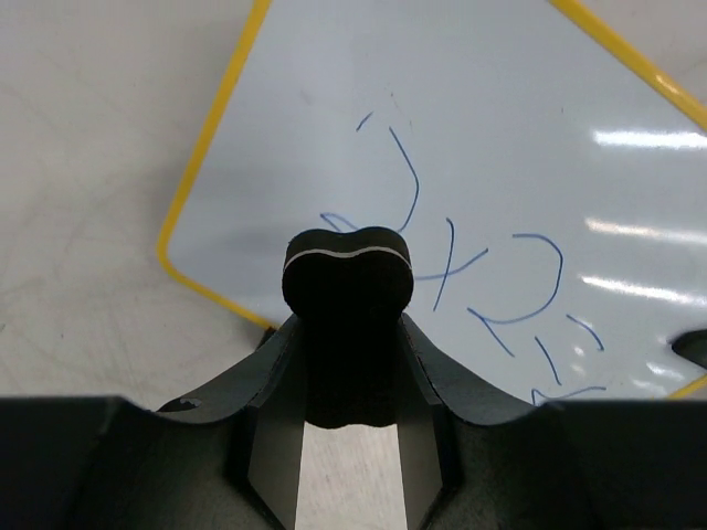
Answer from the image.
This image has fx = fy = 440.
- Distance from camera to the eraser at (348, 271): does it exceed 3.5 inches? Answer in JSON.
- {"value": true}
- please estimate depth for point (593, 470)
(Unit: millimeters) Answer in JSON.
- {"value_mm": 33}
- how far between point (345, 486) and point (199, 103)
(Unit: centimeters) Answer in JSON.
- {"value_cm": 26.6}
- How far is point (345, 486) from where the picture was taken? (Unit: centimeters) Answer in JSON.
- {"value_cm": 28.9}
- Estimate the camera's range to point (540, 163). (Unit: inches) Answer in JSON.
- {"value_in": 7.6}
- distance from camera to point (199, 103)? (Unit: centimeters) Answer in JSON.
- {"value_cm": 26.8}
